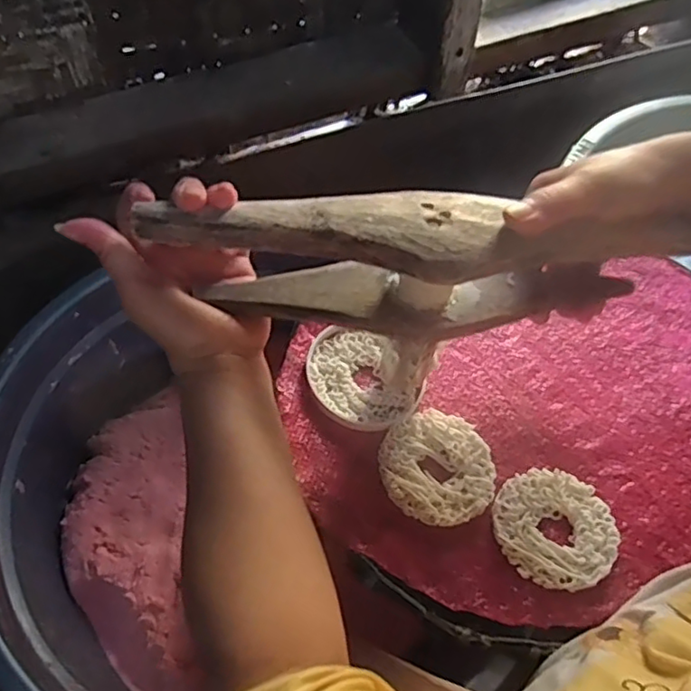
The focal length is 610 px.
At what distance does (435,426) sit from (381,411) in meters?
0.040

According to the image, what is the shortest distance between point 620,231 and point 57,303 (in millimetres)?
397

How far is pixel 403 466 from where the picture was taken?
0.410 metres

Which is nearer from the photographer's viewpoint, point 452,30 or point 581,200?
point 581,200

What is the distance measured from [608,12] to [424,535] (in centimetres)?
68.8

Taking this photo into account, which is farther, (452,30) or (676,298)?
(452,30)

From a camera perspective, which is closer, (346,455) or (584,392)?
(346,455)

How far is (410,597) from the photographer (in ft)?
1.194

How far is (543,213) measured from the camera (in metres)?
0.333

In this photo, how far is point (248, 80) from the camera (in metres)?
0.664

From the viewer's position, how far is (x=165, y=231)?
13.01 inches

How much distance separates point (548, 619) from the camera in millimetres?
364

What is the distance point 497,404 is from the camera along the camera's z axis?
44.9 centimetres

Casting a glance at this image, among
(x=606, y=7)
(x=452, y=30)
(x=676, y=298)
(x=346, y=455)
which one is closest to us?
(x=346, y=455)

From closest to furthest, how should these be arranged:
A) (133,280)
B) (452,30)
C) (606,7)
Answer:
(133,280), (452,30), (606,7)

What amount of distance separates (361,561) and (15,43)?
572mm

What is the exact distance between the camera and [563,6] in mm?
766

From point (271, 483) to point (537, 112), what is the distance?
529 millimetres

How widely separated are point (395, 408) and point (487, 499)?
9.0 centimetres

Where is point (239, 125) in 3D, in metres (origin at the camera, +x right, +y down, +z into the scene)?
(-0.110, -0.222, 0.654)

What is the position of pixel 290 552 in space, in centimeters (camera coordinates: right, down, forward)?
(-2.8, 10.6, 30.0)

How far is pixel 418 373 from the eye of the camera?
1.392 feet

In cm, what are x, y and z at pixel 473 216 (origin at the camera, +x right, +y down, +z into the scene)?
(6.9, -6.8, 34.5)
